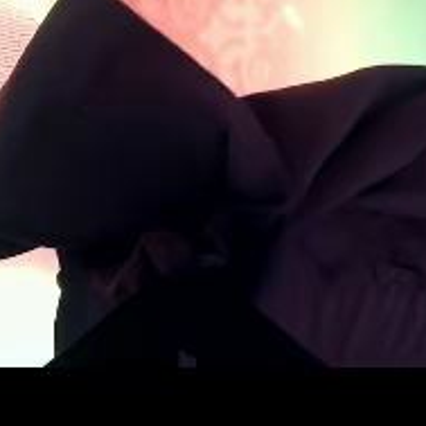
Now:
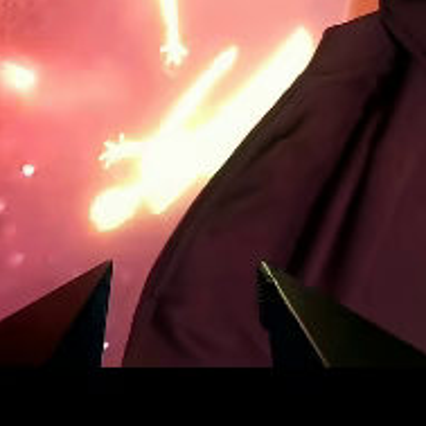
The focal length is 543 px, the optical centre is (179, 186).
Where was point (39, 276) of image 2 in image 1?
out of view
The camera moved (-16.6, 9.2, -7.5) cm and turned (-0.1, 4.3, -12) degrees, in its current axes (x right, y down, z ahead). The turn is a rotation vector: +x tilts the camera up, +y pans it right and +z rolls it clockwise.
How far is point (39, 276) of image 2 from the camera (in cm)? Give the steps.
In image 1: out of view, so can't triangulate
Estimated depth ≈ 29.0 cm
